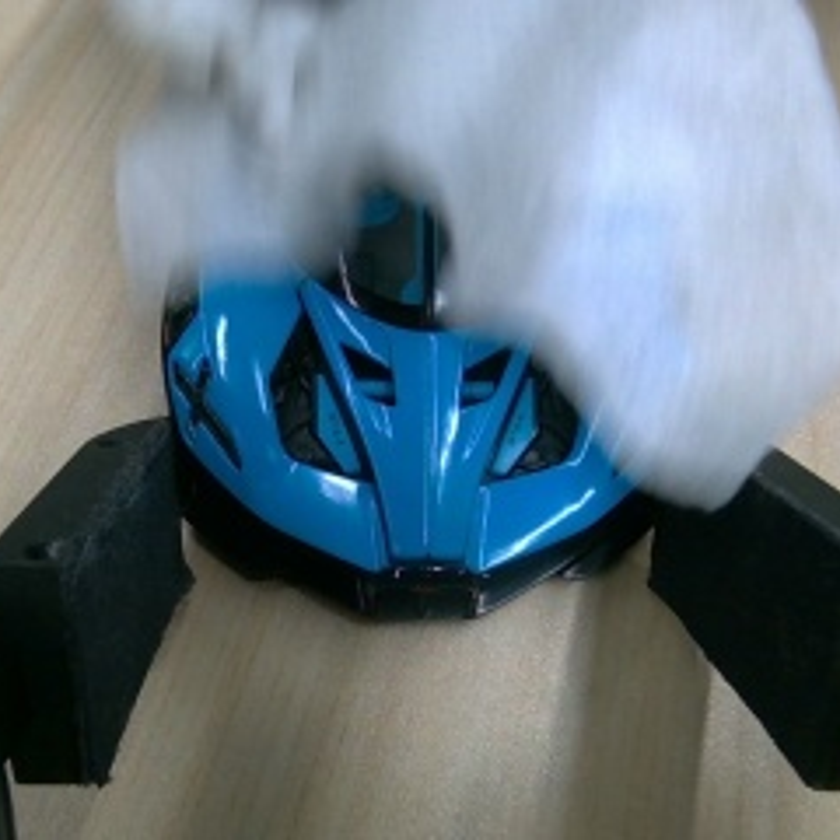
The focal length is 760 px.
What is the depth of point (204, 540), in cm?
10.3
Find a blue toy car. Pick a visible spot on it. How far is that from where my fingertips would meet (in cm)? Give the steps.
Where the fingertips would meet: at (418, 470), depth ≈ 11.4 cm
Blue toy car: at (397, 477), depth ≈ 8.2 cm
Ahead = object depth - fingertip depth = 8.2 - 11.4 = -3.2 cm
Right of the fingertips ≈ -0.5 cm
Down from the fingertips ≈ -0.1 cm
Total distance = sqrt(ahead^2 + right^2 + down^2) = sqrt((-3.2)^2 + (-0.5)^2 + (-0.1)^2) = 3.2 cm
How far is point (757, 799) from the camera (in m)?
0.094
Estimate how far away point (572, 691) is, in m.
0.099
